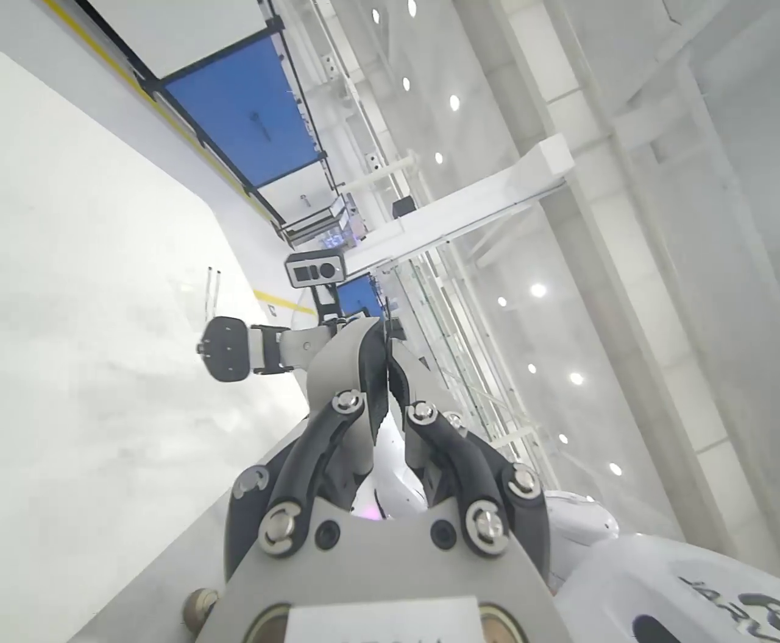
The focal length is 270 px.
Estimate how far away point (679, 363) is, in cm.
245.7
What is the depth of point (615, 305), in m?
2.752
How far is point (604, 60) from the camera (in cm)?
226.2
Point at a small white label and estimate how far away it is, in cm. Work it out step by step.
Location: (440, 619)
Edge pixels: (288, 619), (479, 619)
Apparent size = 479 - 288 = 191 px
True size ~ 3.3 cm
Distance from the camera = focal length * true size / apparent size = 270 * 3.3 / 191 = 4.7 cm
